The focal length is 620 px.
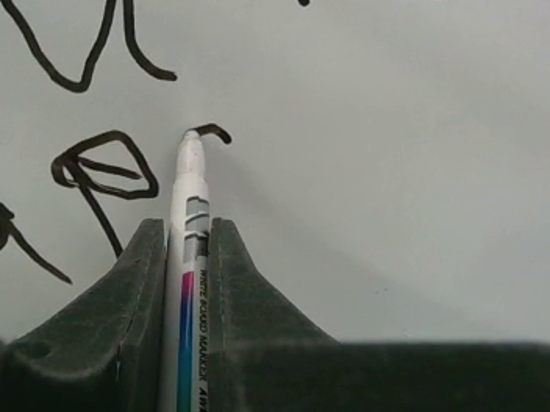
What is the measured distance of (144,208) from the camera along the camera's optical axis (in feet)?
0.65

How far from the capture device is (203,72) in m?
0.17

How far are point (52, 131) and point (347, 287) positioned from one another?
0.12m

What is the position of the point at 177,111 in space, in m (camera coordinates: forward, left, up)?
(0.181, 0.029, 0.028)

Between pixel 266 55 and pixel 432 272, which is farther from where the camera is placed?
pixel 432 272

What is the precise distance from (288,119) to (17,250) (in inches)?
3.95

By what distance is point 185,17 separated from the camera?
16.5 cm

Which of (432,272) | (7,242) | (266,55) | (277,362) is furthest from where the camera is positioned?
(432,272)

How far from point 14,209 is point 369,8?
12.6cm

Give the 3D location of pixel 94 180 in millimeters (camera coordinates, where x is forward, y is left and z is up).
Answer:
(190, 57, 8)

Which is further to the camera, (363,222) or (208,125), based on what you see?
(363,222)

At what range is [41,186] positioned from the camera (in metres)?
0.19

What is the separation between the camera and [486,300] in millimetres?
240

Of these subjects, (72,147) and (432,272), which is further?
(432,272)

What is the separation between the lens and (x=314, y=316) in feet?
0.77

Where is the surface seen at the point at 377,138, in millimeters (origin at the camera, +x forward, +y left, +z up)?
(195, -32, 22)

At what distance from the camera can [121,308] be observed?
0.319ft

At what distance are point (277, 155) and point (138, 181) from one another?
4.5cm

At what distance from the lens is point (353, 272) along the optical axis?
0.22m

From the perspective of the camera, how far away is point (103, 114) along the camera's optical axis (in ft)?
0.58

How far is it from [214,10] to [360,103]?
0.173ft

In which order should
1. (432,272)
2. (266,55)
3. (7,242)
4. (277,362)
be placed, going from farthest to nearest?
(432,272)
(7,242)
(266,55)
(277,362)
